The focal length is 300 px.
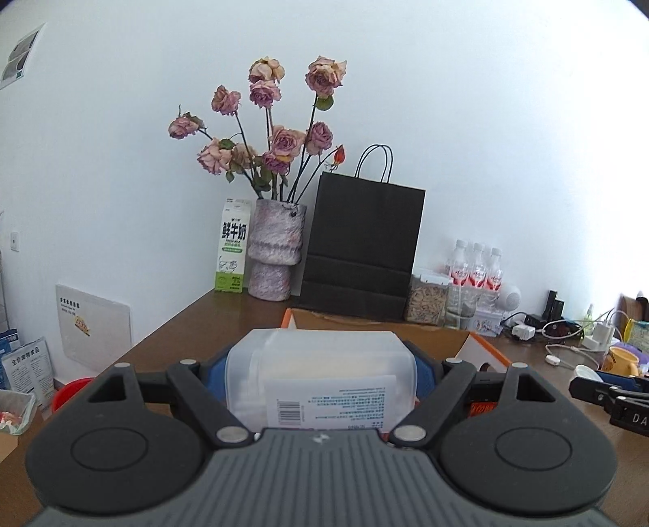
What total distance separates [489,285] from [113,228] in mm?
1175

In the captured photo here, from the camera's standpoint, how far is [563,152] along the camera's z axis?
0.731 m

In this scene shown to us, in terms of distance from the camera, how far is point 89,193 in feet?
2.612

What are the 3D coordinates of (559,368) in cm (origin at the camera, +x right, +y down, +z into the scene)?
(54.7, 22.4, 51.3)

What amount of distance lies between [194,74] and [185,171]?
321 mm

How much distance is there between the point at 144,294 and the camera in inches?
33.48

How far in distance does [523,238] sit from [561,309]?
27.7 cm

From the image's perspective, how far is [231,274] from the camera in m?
0.735

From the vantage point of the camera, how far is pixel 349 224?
2.282 ft

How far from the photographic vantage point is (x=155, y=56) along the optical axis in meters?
0.709

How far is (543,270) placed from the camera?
0.804 metres

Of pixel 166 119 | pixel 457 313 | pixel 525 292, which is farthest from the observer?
pixel 525 292

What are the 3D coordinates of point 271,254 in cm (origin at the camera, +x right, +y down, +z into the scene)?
(-11.7, -3.9, 69.9)

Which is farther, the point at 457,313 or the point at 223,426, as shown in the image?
the point at 457,313

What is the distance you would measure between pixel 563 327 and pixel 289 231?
0.913m

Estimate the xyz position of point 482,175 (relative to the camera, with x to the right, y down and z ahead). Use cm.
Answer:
(46.5, -28.0, 76.3)

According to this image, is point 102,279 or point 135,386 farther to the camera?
point 102,279

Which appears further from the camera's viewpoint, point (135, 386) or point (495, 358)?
point (495, 358)

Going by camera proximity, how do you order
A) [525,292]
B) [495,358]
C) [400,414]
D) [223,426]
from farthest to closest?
[525,292], [495,358], [400,414], [223,426]

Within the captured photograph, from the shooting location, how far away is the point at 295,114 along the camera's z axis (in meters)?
0.751

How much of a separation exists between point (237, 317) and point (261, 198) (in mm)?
288

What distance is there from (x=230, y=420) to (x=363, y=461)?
33 millimetres

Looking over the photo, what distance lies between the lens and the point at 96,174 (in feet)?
2.573
